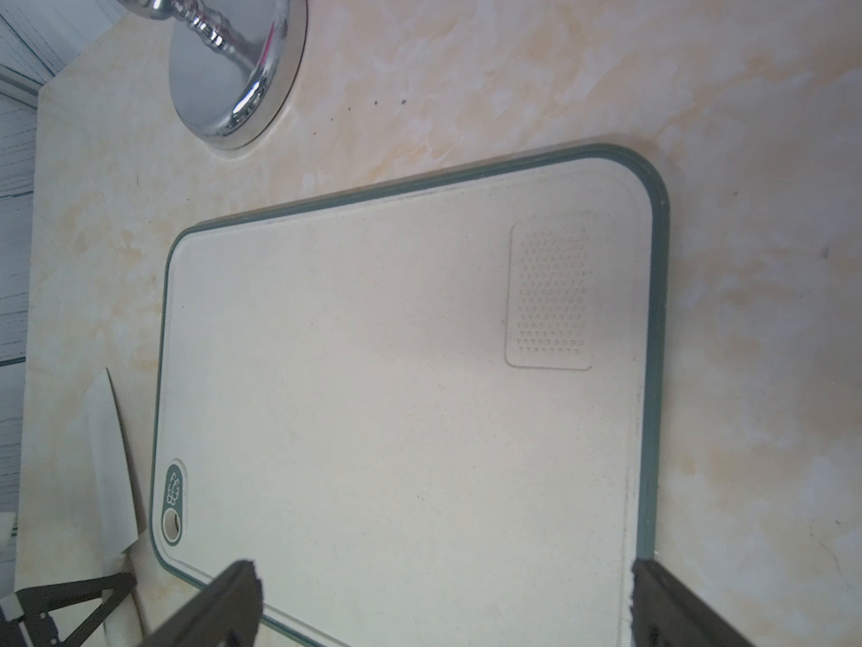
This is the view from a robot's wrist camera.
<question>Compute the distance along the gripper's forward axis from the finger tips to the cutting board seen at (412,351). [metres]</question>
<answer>0.138 m</answer>
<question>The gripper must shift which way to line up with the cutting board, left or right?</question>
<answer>left</answer>
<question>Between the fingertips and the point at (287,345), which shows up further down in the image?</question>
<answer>the fingertips</answer>
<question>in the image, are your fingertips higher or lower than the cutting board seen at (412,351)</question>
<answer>lower</answer>
